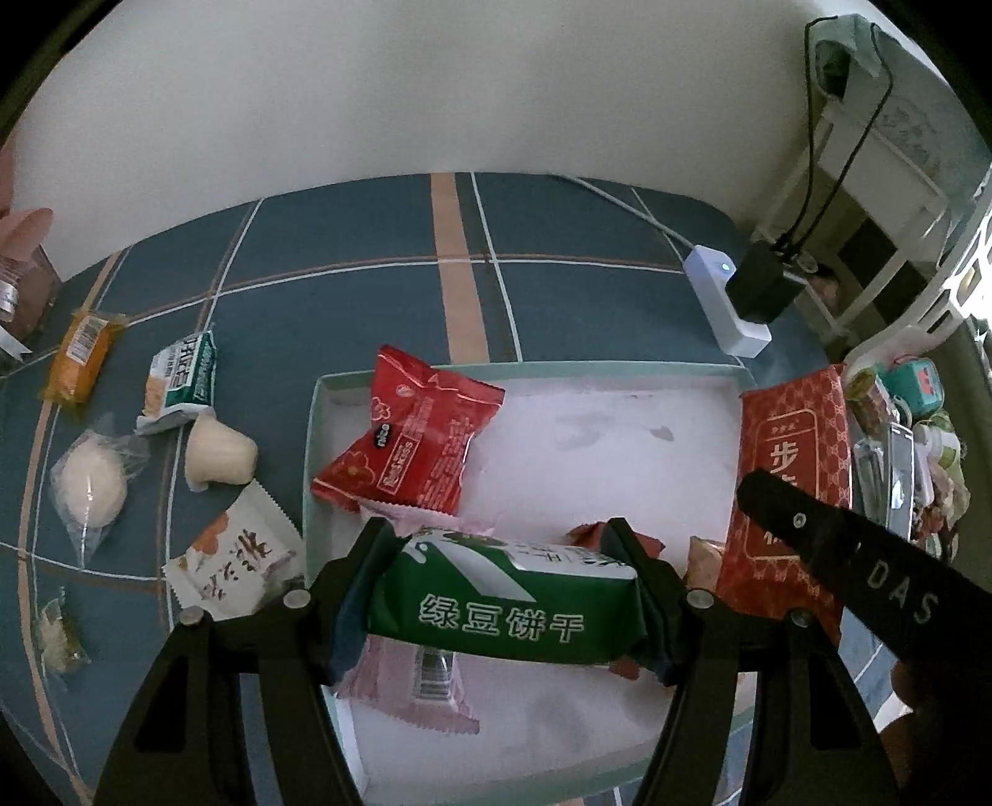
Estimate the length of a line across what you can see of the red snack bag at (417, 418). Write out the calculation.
True span ≈ 7.2 cm
Edge pixels: (381, 502), (438, 370)
Span in pixels = √((438 - 381)² + (502 - 370)²) = 144 px
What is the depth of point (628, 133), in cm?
33.0
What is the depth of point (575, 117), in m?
0.31
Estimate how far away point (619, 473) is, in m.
0.22
